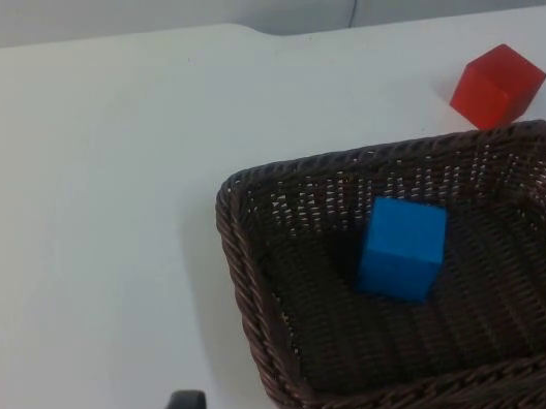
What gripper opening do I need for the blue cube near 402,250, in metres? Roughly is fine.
0.05
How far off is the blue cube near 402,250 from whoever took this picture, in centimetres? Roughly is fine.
42
